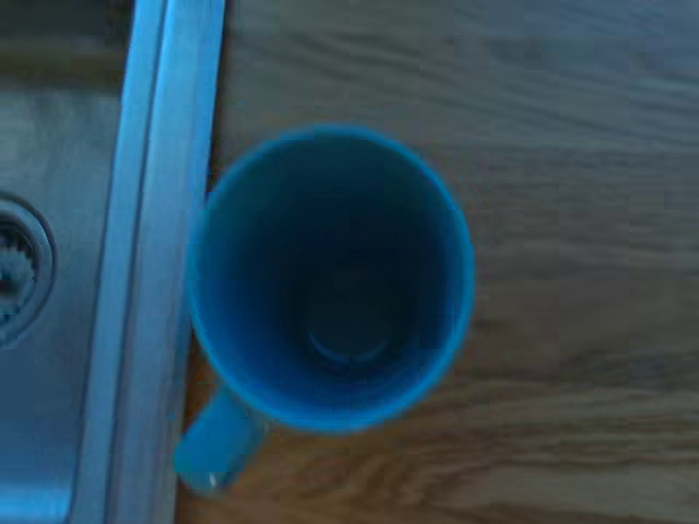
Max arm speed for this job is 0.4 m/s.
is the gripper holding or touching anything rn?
nothing visible in its grip

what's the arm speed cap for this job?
The arm speed cap is 0.4 m/s.

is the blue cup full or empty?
looks empty

Distance from the mug at (332, 280) to point (555, 392)?
108 millimeters

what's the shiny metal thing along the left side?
a sink

